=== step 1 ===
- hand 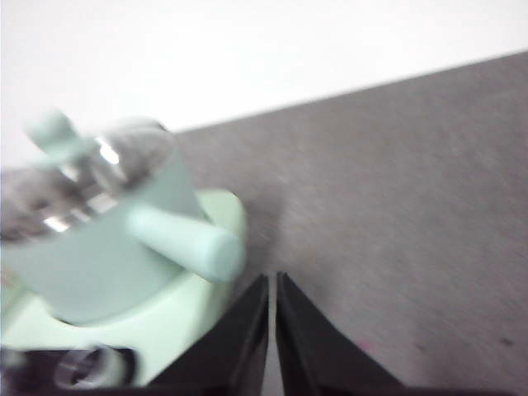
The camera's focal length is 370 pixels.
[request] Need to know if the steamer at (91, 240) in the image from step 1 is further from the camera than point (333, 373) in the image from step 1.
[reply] yes
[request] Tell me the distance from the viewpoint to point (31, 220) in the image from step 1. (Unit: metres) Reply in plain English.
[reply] Its depth is about 0.238 meters.
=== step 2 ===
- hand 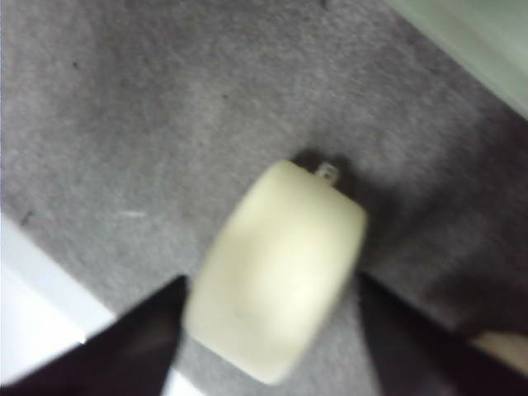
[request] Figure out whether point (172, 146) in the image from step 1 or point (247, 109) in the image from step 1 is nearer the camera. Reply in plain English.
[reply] Pretty sure it's point (172, 146) in the image from step 1.
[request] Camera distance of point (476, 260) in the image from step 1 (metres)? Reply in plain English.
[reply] Depth: 0.295 meters.
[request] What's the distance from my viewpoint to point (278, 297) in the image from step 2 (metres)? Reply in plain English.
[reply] About 0.091 meters from the camera.
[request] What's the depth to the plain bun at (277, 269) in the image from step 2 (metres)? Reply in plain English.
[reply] Somewhere near 0.092 meters.
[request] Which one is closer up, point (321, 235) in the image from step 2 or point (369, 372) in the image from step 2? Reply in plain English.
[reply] Point (321, 235) in the image from step 2, by the look of it.
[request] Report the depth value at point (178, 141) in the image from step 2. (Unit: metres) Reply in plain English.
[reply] I'd estimate 0.129 meters.
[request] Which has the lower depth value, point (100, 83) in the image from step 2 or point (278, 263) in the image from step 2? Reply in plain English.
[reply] Point (278, 263) in the image from step 2 sits closer.
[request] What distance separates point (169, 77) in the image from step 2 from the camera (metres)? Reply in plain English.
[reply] 0.125 meters, roughly.
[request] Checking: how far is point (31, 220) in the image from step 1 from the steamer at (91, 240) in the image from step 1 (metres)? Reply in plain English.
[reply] I get 0.038 meters.
